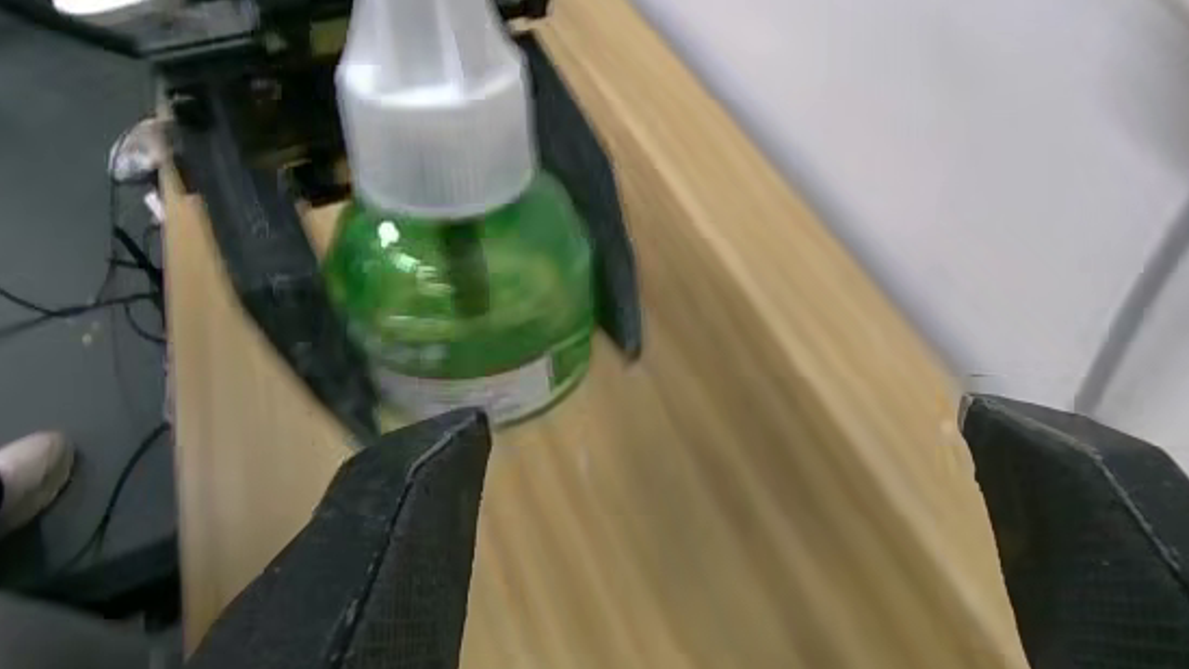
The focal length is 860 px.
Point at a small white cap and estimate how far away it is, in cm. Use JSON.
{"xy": [429, 76], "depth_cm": 11.4}
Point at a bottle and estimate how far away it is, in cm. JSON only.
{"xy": [458, 260], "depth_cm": 12.8}
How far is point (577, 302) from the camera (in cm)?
14.0
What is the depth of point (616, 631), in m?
0.278
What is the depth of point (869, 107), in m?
0.393
